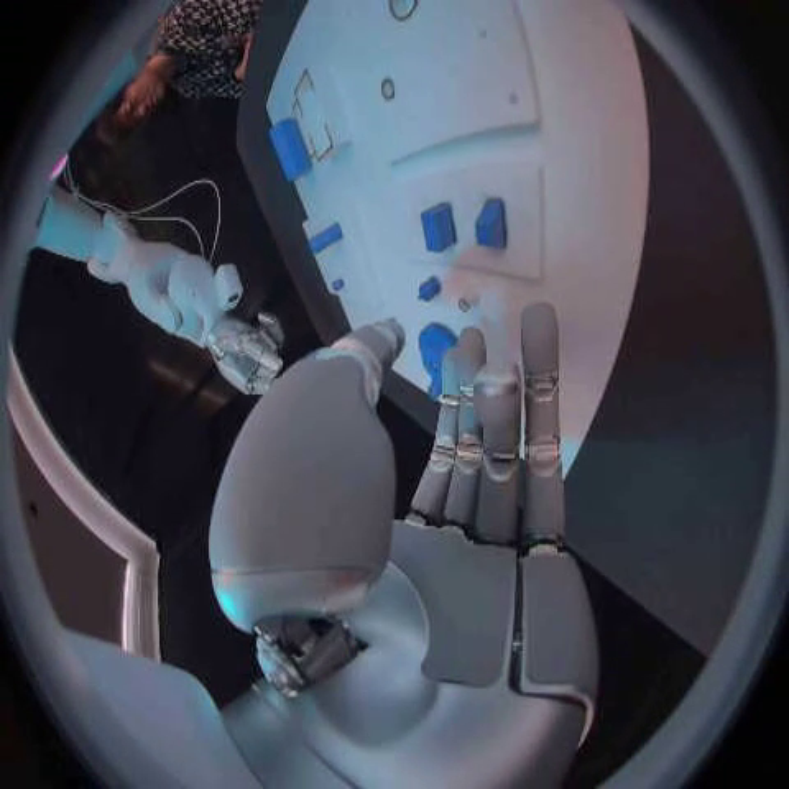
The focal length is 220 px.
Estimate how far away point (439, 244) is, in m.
0.127
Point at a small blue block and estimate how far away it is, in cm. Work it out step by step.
Position in the image: (436, 222)
Edges: (434, 206), (443, 251)
Apparent span = √((443 - 434)² + (251 - 206)²) = 46 px
Real span ≈ 2.4 cm
Depth = focal length × real span / apparent span = 220 × 2.4 / 46 = 11.5 cm
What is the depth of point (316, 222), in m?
0.264
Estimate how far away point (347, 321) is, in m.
0.412
